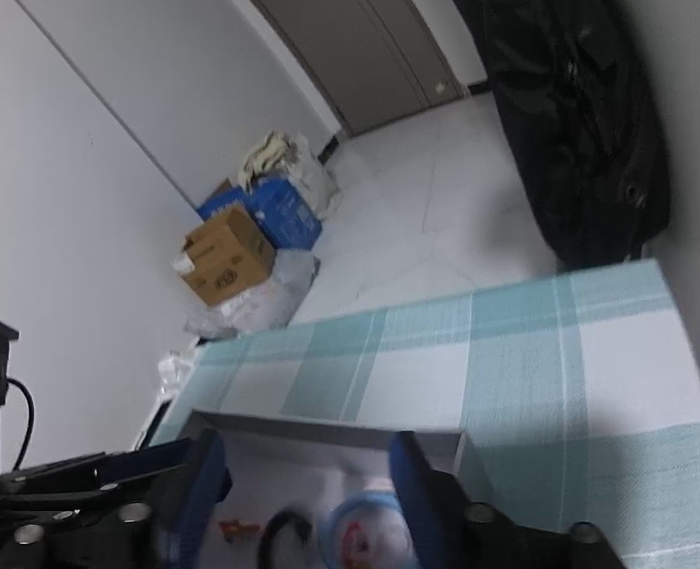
Looking at this photo, what's the depth of the point at (x=179, y=434)? In centimeters, please. No need to be exact. Say it as you would aloud.

Twenty-one centimetres

Looking at this photo, what's the depth of the point at (x=51, y=119)? In centimeters, please. No need to be exact. Say it as you would aloud.

Eighty-six centimetres

Looking at this photo, what's the depth of the point at (x=192, y=173)? In centimeters, please. No need to be exact. Say it as you would aloud.

One hundred thirty-eight centimetres

Looking at this photo, what's the depth of the point at (x=314, y=558)? In centimeters, please. No need to be exact. Say it as you would aloud.

Sixteen centimetres

Looking at this photo, what's the depth of the point at (x=393, y=409)? In centimeters, please. No need to be exact. Say it as you would aloud.

Twenty-three centimetres

Looking at this photo, what's the depth of the point at (x=323, y=567)? In centimeters, please. No need to be exact. Say it as you would aloud.

Sixteen centimetres

